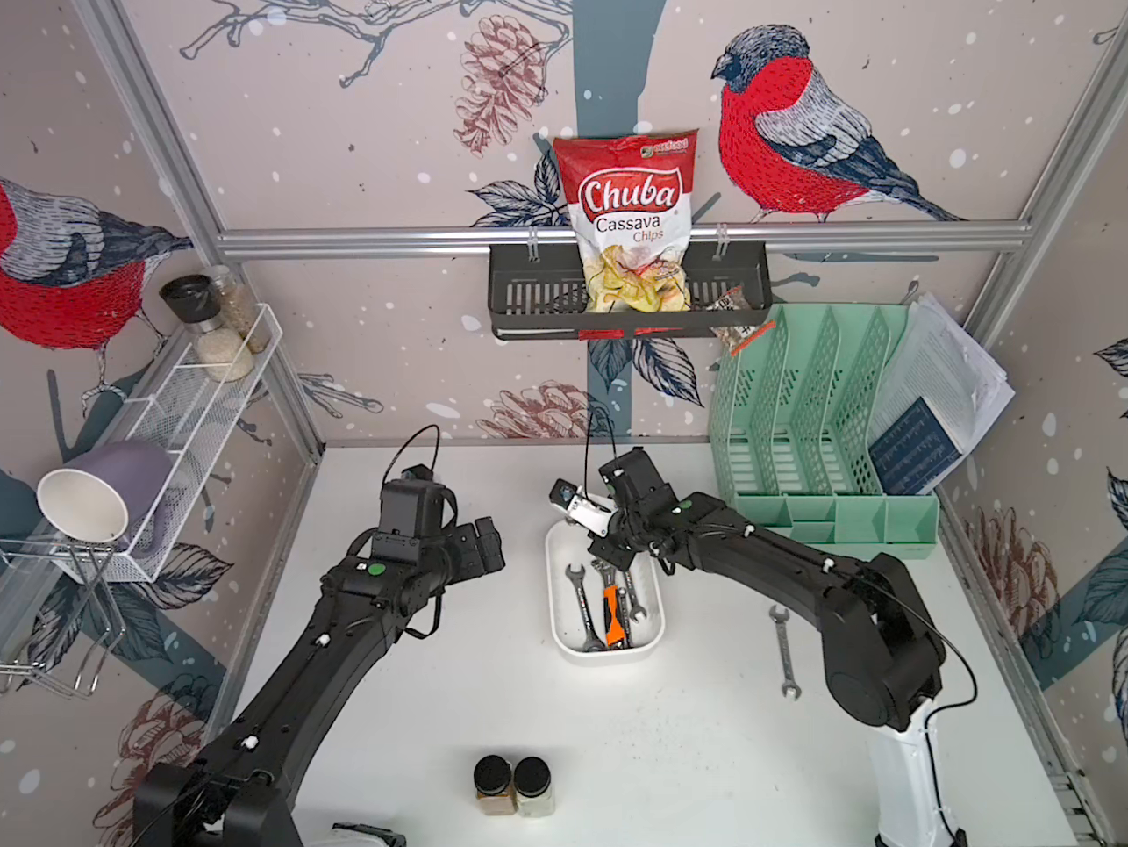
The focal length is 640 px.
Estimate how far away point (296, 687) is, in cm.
48.1
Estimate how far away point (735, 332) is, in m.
0.912
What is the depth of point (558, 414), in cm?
124.4
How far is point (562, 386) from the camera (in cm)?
120.8
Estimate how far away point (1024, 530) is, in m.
0.993
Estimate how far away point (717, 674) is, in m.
0.929
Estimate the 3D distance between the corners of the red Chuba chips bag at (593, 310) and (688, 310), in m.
0.134
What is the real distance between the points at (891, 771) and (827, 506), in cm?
51.6
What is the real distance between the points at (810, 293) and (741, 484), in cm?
34.5
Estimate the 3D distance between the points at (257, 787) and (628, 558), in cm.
55.0
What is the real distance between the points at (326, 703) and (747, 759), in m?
0.590
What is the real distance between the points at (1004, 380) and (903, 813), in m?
0.615
